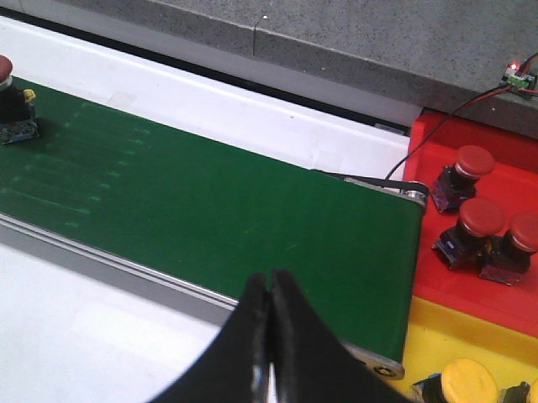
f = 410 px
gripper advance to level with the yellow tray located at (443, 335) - 21cm
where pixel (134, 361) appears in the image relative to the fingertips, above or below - Below
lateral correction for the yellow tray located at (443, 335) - Right
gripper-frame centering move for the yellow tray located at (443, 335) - Right by 16cm and down by 18cm
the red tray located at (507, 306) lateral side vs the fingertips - Right
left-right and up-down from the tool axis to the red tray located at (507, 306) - Right by 23cm and down by 17cm
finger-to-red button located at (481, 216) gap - 31cm
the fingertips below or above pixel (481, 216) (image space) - Below
